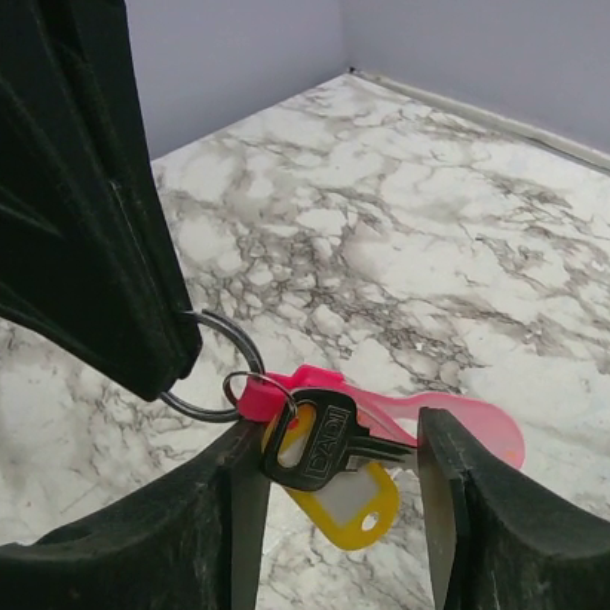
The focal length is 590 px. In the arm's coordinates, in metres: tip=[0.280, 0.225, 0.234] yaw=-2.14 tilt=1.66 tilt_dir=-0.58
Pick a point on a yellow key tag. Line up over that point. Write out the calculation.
Yellow key tag: pixel (349, 508)
Going straight down, the gripper lands at: (345, 418)
Offset right in the image ≈ -0.001 m
Offset up in the image ≈ -0.017 m
Image right, in the arm's axes = (cos(yaw), sin(yaw)) = (cos(-2.14), sin(-2.14)) = (-0.539, -0.842)
Image up, in the arm's axes = (-sin(yaw), cos(yaw)) = (0.842, -0.539)
Move = offset right × image right + offset up × image up = -0.001 × (-0.539, -0.842) + (-0.017) × (0.842, -0.539) = (-0.014, 0.010) m
Goal = tip + move = (0.280, 0.225) + (-0.014, 0.010) = (0.266, 0.235) m
Length of the move = √((-0.014)² + 0.010²) = 0.017 m
Lined up before moving (within 0.02 m)? 0.017 < 0.02, so yes
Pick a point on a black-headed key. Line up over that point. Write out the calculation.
Black-headed key: pixel (318, 437)
Going straight down, the gripper lands at: (345, 418)
Offset right in the image ≈ -0.005 m
Offset up in the image ≈ -0.012 m
Image right, in the arm's axes = (cos(yaw), sin(yaw)) = (cos(-2.14), sin(-2.14)) = (-0.539, -0.842)
Image up, in the arm's axes = (-sin(yaw), cos(yaw)) = (0.842, -0.539)
Move = offset right × image right + offset up × image up = -0.005 × (-0.539, -0.842) + (-0.012) × (0.842, -0.539) = (-0.007, 0.011) m
Goal = tip + move = (0.280, 0.225) + (-0.007, 0.011) = (0.273, 0.236) m
Length of the move = √((-0.007)² + 0.011²) = 0.013 m
Lined up before moving (within 0.02 m)? 0.013 < 0.02, so yes
